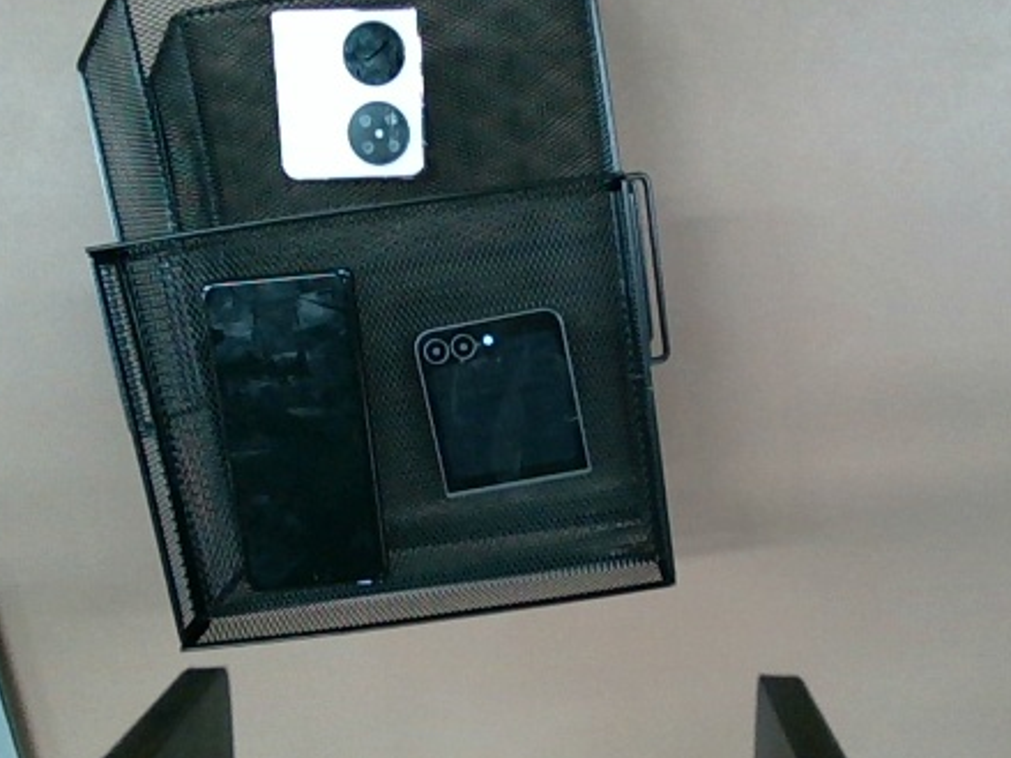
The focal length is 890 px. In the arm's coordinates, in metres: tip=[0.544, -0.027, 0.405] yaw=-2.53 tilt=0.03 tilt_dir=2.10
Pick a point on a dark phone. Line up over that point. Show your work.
Dark phone: pixel (286, 332)
Spot straight below the gripper: (533, 416)
Gap right in the picture: about -0.116 m
Gap up in the picture: about 0.042 m
Picture right, in the arm's axes = (cos(yaw), sin(yaw)) = (cos(-2.53), sin(-2.53)) = (-0.819, -0.574)
Picture up, in the arm's axes = (-sin(yaw), cos(yaw)) = (0.574, -0.819)
Move = gap right * picture right + gap up * picture up = -0.116 * (-0.819, -0.574) + 0.042 * (0.574, -0.819) = (0.119, 0.032) m
New position = tip + move = (0.544, -0.027) + (0.119, 0.032) = (0.663, 0.005) m
Length of the move = sqrt(0.119^2 + 0.032^2) = 0.123 m
Lined up before moving (within 0.02 m)? 0.123 >= 0.02, so no
